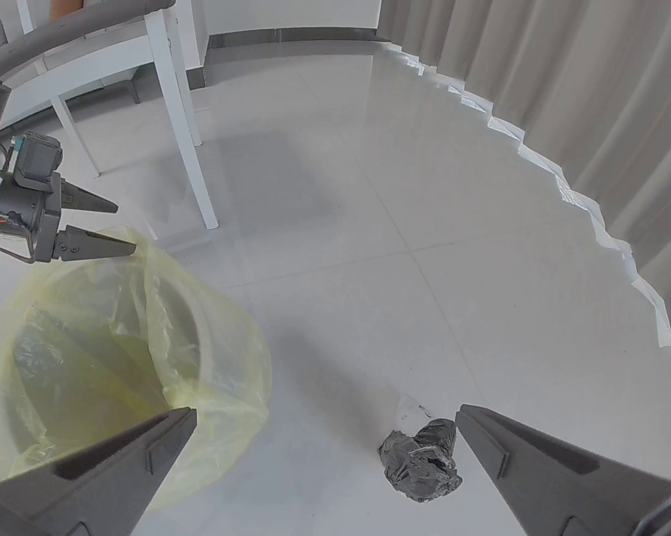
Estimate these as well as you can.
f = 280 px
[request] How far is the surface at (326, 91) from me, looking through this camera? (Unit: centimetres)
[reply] Maybe 105.0 centimetres.
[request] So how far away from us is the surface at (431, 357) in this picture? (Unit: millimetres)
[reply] The surface at (431, 357) sits about 459 millimetres away.
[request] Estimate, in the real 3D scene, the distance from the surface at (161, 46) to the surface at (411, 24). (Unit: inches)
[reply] Estimated: 65.3 inches.
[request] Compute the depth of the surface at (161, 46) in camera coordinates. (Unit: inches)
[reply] Around 11.0 inches.
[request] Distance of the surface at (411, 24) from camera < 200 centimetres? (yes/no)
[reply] yes
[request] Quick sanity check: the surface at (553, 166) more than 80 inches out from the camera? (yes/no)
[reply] no
